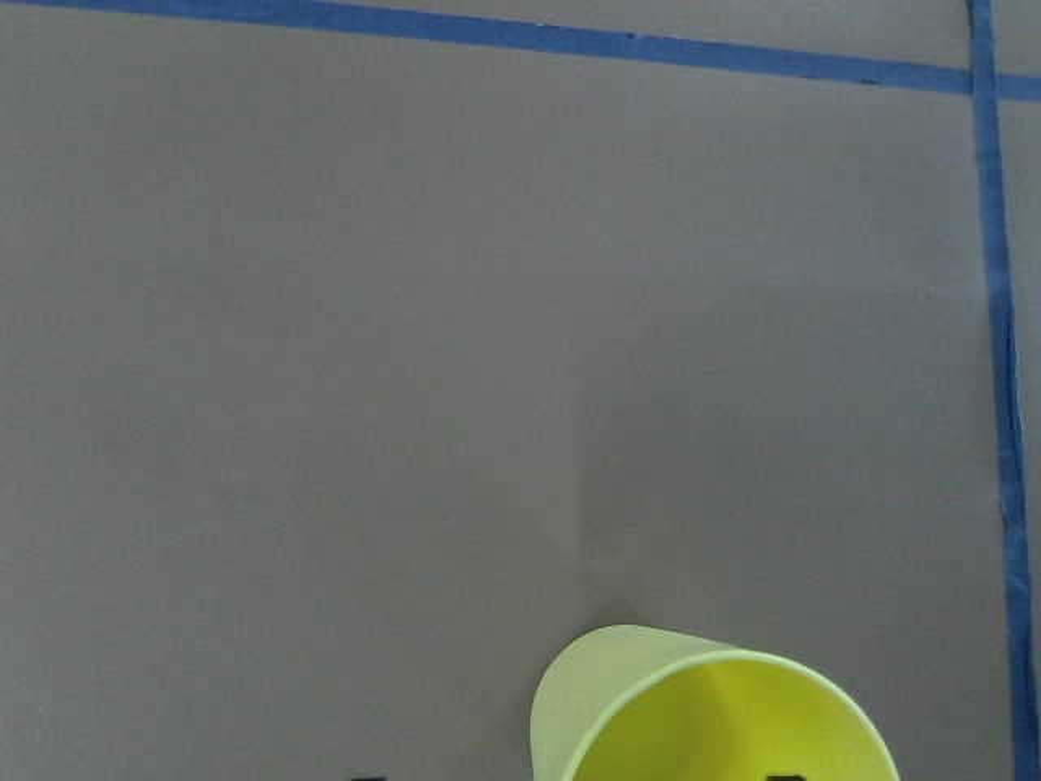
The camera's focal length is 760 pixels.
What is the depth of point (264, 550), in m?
0.223
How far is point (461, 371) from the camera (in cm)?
23.7
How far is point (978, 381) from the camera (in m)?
0.263
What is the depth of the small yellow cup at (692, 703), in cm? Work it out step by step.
Real size ~ 8.5 cm
Endpoints: (534, 703), (854, 703)
Size in pixels = 854 - 534 = 320 px
Depth = focal length * real size / size in pixels = 760 * 8.5 / 320 = 20.2 cm
